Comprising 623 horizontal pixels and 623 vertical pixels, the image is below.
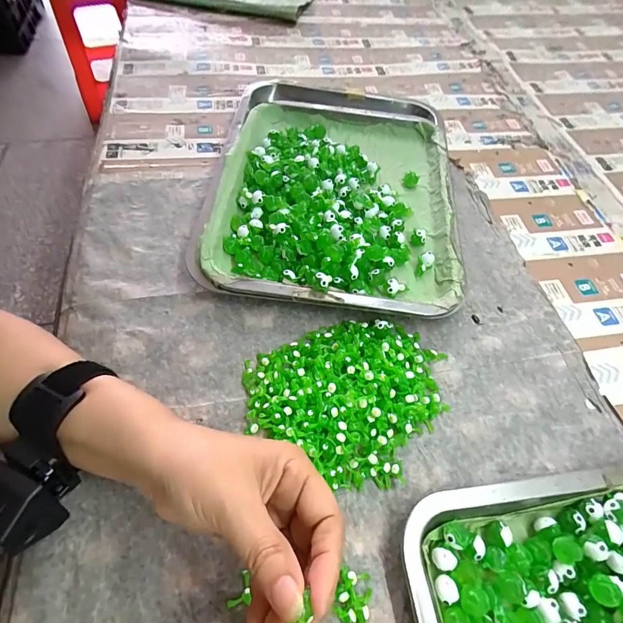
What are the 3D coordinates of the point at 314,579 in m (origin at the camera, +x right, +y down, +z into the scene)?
(0.001, 0.115, 0.160)

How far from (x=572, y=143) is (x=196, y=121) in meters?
0.517

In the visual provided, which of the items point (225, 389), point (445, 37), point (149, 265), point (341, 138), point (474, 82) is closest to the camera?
point (225, 389)

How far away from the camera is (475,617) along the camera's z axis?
0.221 metres

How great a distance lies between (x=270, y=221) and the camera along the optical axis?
0.369 meters

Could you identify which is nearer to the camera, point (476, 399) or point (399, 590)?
point (399, 590)

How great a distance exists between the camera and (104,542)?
24.0cm

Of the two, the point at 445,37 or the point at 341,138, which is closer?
the point at 341,138

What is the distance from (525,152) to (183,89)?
0.479m

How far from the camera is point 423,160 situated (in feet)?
1.495

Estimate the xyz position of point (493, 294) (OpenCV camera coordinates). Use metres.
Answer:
(0.182, -0.017, 0.374)

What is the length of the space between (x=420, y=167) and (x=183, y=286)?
0.305 metres

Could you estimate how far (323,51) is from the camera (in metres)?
0.612

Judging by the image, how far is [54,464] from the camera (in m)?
0.223

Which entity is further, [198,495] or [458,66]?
[458,66]

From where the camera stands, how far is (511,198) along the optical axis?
455 mm

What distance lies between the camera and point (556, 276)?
39.1 cm

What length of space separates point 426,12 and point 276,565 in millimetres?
920

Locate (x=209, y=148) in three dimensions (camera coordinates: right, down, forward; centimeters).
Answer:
(-12.6, -20.0, 45.9)

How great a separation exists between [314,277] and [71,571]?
0.258 metres

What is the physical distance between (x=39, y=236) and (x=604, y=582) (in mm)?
1569

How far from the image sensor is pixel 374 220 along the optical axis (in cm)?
37.8

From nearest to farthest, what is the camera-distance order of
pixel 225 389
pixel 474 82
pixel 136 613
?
pixel 136 613
pixel 225 389
pixel 474 82
